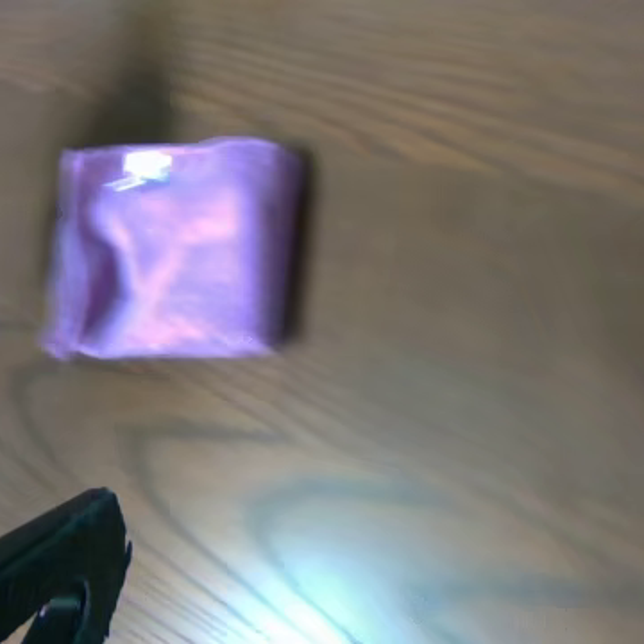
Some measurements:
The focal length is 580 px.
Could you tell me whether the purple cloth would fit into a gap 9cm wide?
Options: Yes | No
No
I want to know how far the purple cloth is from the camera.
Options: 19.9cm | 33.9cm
33.9cm
